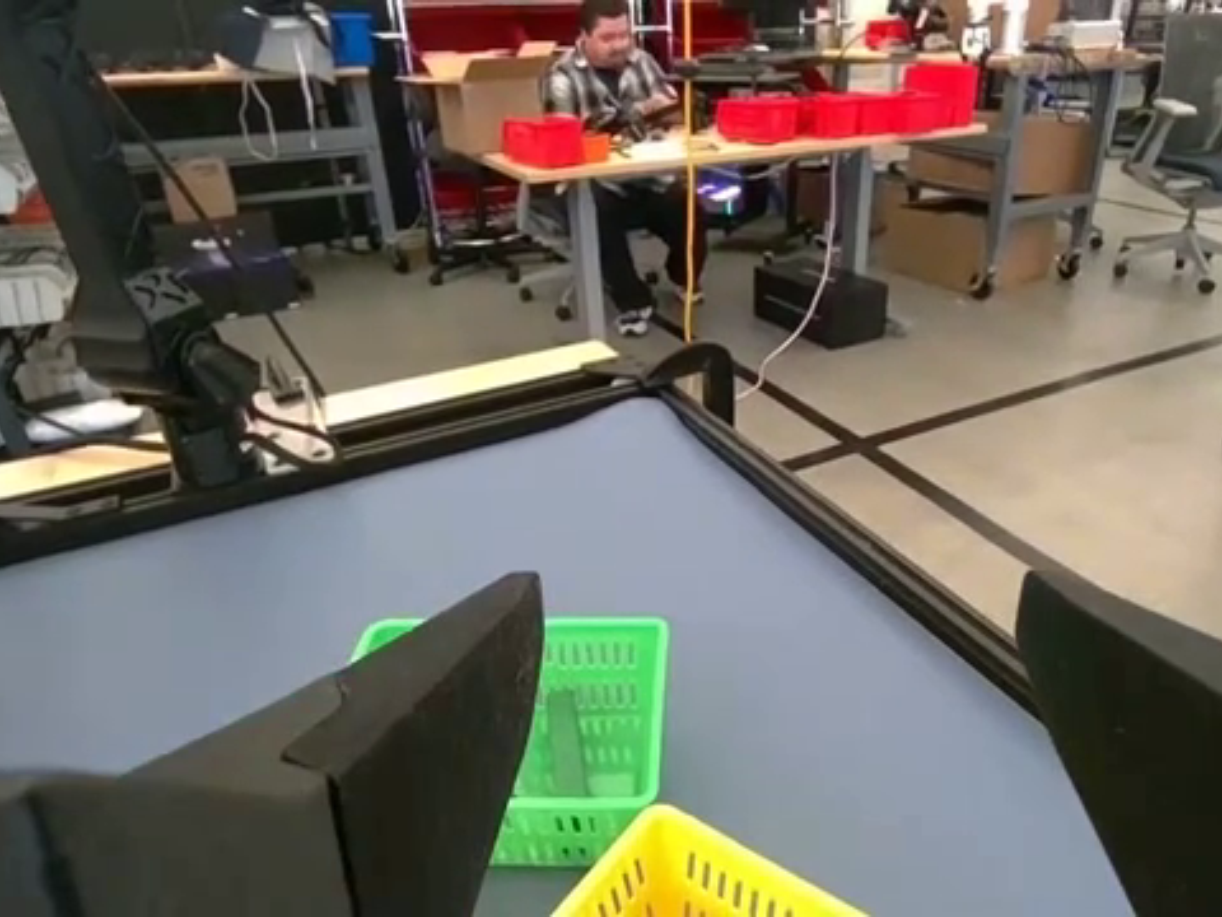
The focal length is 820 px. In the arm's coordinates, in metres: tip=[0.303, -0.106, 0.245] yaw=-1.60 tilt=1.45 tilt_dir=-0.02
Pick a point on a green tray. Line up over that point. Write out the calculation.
Green tray: pixel (604, 650)
Where the gripper would land: below the image
Offset right in the image ≈ -0.068 m
Offset up in the image ≈ 0.233 m
Image right, in the arm's axes = (cos(yaw), sin(yaw)) = (cos(-1.60), sin(-1.60)) = (-0.029, -1.000)
Image up, in the arm's axes = (-sin(yaw), cos(yaw)) = (1.000, -0.029)
Move = offset right × image right + offset up × image up = -0.068 × (-0.029, -1.000) + 0.233 × (1.000, -0.029) = (0.235, 0.061) m
New position = tip + move = (0.303, -0.106) + (0.235, 0.061) = (0.538, -0.045) m
Distance to move = √(0.235² + 0.061²) = 0.243 m
Lined up before the move (within 0.02 m)? 0.243 ≥ 0.02, so no
